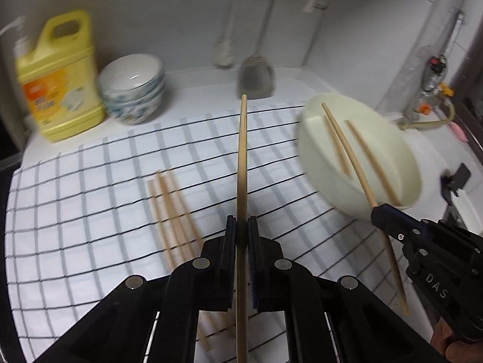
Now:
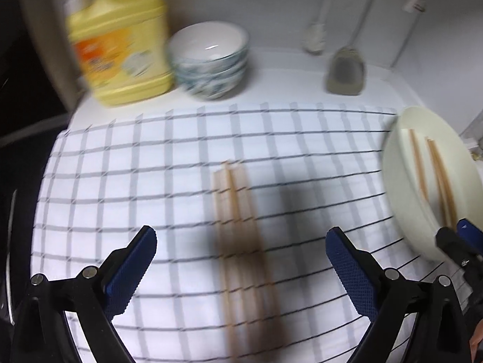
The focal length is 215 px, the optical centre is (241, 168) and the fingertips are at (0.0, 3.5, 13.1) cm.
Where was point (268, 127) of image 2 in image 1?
[189, 137]
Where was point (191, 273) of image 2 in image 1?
[144, 268]
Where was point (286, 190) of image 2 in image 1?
[211, 186]
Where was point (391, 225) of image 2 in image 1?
[318, 198]
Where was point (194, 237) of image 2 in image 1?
[141, 238]
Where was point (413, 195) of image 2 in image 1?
[331, 172]
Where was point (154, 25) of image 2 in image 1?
[86, 63]
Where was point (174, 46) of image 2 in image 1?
[103, 80]
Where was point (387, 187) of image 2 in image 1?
[306, 168]
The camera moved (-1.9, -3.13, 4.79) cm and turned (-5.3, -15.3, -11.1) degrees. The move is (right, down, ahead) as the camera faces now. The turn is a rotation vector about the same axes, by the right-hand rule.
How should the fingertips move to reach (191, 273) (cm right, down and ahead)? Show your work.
In image 1: (144, 268)
Lens distortion: noticeable, but triangulation still works here
With the camera's turn undone = (144, 268) rotated by (5.3, 15.3, 11.1) degrees = (196, 225)
Shift in y = 225 - 273 = -48 px
Pixels from centre = 225 - 168 = 57 px
Depth = (focal length * move down - pixels from centre * move ahead) / shift = (215 * (-3.13) - 57 * 4.79) / (-48) = (-672.95 - 273.03) / (-48) = -945.98 / (-48) = 19.7 cm
Right of the camera ≈ -5.2 cm
Down from the camera ≈ 10.8 cm
Offset = (right, down, depth) - fingertips = (-5.2, 10.8, 19.7) - (0.0, 3.5, 13.1) = (-5.2, 7.3, 6.6) cm
Would the fingertips close on that exact spot? no
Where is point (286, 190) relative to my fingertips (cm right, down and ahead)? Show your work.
In image 1: (211, 186)
Lens distortion: small
With the camera's turn undone = (211, 186) rotated by (5.3, 15.3, 11.1) degrees = (267, 166)
Shift in y = 166 - 190 = -24 px
Pixels from centre = 166 - 168 = -2 px
Depth = (focal length * move down - pixels from centre * move ahead) / shift = (215 * (-3.13) - (-2) * 4.79) / (-24) = (-672.95 - (-9.58)) / (-24) = -663.37 / (-24) = 27.6 cm
Right of the camera = (x - centre x) * depth / focal length = (286 - 241) * 27.6 / 215 = 5.8 cm
Down from the camera = (y - centre y) * depth / focal length = (190 - 168) * 27.6 / 215 = 2.8 cm
Offset = (right, down, depth) - fingertips = (5.8, 2.8, 27.6) - (0.0, 3.5, 13.1) = (5.8, -0.7, 14.5) cm
Would the fingertips close on that exact spot? no
